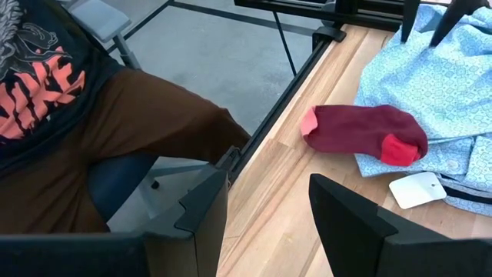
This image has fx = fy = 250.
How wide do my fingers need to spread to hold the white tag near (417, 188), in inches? 1.4in
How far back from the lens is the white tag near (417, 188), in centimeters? 29.3cm
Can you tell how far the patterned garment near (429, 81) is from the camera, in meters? 0.314m
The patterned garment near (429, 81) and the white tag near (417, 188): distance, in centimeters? 13.8cm
